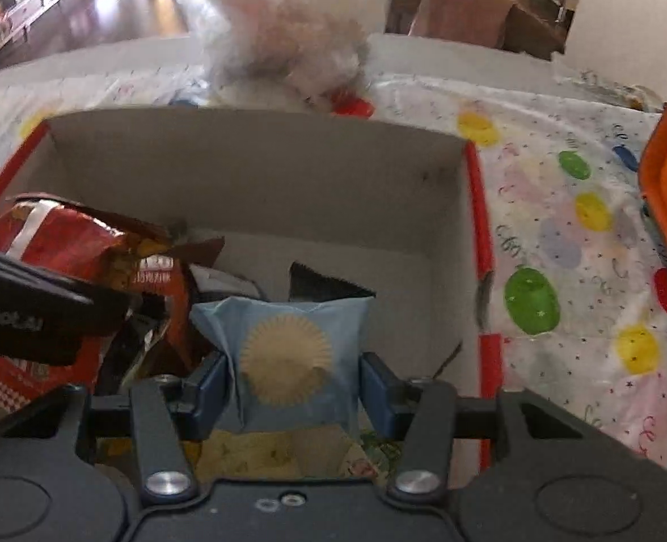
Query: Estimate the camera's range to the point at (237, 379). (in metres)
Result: approx. 0.135 metres
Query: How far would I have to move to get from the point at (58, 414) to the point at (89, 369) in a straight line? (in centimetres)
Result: approx. 8.6 centimetres
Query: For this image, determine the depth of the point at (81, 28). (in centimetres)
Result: approx. 234.2 centimetres
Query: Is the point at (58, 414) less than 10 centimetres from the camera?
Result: yes
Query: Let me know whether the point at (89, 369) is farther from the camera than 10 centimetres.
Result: yes
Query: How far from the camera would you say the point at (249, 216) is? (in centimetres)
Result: approx. 28.4 centimetres
